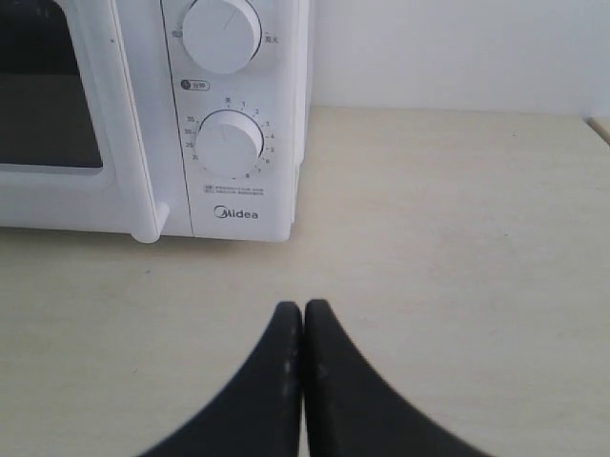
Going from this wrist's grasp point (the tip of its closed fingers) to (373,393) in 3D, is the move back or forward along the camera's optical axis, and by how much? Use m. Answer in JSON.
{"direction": "back", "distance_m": 0.044}

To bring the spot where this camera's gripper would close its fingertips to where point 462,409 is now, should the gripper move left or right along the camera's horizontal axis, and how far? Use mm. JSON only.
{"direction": "right", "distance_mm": 100}

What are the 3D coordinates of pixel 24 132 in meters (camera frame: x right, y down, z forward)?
(-0.213, -0.058, 0.363)

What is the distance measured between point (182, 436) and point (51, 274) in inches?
14.64

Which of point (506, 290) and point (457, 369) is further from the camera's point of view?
point (506, 290)

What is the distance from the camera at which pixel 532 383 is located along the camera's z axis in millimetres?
313

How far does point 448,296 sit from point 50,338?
29.6 cm

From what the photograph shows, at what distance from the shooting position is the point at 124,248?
1.361ft

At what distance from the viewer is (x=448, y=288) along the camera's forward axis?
384 mm

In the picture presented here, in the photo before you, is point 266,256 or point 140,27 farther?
point 266,256

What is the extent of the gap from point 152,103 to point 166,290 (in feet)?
0.48

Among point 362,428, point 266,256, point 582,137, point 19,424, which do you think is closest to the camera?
point 362,428

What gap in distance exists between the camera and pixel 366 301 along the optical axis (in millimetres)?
369

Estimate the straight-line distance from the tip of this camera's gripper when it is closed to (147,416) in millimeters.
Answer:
212

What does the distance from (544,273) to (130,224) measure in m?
0.34

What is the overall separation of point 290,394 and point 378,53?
620 mm

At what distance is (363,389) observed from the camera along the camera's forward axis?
7.7cm

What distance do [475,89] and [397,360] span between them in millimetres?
467

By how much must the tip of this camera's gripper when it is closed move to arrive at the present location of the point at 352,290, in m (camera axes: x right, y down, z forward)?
(0.040, 0.035, 0.259)

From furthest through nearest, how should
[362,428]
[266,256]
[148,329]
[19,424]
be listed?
[266,256]
[148,329]
[19,424]
[362,428]

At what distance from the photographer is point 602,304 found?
0.37m

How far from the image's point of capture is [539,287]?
38.9 centimetres

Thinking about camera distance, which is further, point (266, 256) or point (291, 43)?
point (266, 256)

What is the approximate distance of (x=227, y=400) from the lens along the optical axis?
7.4cm

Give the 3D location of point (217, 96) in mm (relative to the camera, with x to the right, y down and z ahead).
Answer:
(-58, -76, 322)

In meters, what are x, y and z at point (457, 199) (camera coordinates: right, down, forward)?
(0.163, -0.009, 0.496)

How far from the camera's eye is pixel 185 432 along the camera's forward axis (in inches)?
2.53
